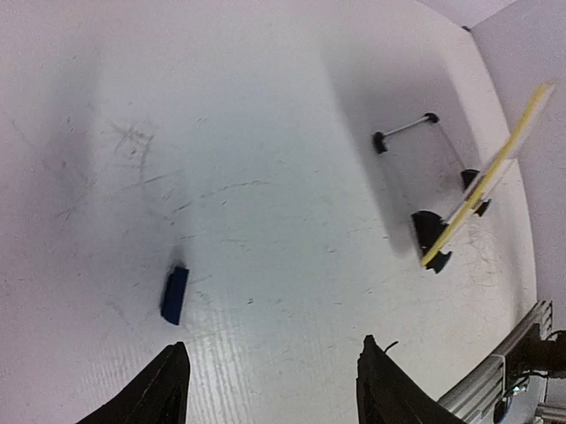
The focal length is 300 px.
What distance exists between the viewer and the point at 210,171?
23.8 cm

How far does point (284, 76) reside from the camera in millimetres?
289

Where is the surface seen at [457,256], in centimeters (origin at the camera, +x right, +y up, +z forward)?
(25.2, -6.9, 36.1)

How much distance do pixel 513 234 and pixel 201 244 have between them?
58.2 cm

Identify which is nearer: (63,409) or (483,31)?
(63,409)

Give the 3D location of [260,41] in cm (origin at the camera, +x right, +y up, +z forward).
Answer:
(-1.6, 17.4, 28.7)

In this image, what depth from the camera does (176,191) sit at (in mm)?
223

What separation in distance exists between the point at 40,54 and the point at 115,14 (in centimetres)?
8.3

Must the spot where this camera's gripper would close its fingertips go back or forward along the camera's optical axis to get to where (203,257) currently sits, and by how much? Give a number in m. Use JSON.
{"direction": "forward", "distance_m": 0.129}

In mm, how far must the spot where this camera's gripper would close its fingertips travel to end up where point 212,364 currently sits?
143

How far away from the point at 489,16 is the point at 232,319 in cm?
92.4

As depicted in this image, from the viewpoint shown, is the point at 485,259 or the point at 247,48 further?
the point at 485,259

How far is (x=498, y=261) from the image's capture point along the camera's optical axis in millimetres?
419

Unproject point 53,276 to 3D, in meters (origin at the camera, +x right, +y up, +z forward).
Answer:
(-0.159, -0.050, 0.172)

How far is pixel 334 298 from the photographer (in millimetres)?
265

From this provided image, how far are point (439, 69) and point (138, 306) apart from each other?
0.566 meters

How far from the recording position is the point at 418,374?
0.295 meters

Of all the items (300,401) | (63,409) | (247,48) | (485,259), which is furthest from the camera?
(485,259)

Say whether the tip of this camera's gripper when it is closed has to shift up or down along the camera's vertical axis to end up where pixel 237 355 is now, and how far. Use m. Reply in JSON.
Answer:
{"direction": "down", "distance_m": 0.066}

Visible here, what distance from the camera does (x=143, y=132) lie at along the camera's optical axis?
0.722ft

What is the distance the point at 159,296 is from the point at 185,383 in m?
0.127

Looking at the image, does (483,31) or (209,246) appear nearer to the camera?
(209,246)

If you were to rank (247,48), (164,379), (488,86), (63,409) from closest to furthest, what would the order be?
(164,379) < (63,409) < (247,48) < (488,86)

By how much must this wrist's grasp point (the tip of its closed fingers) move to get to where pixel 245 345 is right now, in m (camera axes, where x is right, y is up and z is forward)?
(-0.024, -0.059, 0.128)

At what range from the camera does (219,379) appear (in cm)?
20.8

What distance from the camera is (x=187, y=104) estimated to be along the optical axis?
9.45 inches

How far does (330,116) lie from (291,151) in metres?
0.068
